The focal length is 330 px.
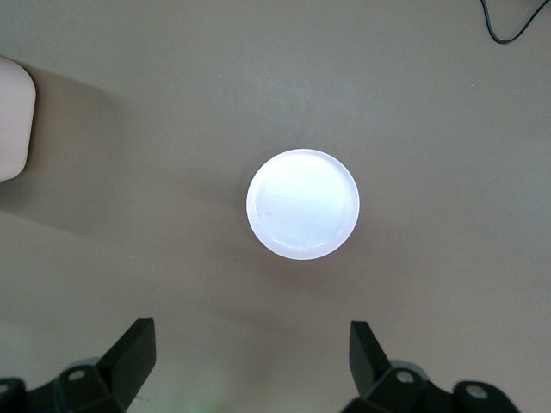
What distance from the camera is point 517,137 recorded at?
0.527 metres

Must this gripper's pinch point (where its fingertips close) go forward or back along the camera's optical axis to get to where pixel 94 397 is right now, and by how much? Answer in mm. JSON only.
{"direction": "back", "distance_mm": 67}

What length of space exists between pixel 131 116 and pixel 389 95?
0.421 m

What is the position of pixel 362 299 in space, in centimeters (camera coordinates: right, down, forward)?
(15.2, 16.5, 59.5)

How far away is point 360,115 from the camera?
0.533 m

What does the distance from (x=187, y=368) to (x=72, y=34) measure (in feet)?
2.031

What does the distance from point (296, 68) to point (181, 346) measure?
21.25 inches

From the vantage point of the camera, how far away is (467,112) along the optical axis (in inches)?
20.61

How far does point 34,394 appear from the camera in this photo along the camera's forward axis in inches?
4.09

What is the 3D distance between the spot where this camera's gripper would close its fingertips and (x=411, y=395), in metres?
0.084

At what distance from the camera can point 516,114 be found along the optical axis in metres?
0.521

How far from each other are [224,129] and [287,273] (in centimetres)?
27.0

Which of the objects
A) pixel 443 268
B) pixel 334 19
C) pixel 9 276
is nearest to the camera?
pixel 334 19

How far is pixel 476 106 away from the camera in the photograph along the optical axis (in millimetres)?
521

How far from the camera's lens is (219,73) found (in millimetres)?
530

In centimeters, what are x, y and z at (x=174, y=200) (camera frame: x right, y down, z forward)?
(-17.8, -1.3, 57.5)

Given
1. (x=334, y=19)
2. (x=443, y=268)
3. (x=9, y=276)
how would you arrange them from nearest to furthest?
(x=334, y=19) → (x=443, y=268) → (x=9, y=276)

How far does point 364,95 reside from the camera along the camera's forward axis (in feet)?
1.725

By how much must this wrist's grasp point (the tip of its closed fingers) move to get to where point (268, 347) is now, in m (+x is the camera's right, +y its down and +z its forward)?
(-0.007, 0.202, 0.459)

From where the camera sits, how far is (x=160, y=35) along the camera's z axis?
52.3 centimetres

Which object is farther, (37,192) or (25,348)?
(25,348)

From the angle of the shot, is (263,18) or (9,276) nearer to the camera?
(263,18)

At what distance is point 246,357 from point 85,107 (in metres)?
0.528

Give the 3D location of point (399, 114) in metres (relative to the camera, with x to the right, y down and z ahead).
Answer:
(0.194, -0.149, 0.529)

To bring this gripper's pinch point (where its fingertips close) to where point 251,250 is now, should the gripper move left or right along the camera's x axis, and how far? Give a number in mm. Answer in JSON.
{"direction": "left", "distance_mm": 35}

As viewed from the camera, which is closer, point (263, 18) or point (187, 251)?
point (263, 18)

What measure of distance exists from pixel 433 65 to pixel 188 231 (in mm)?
481
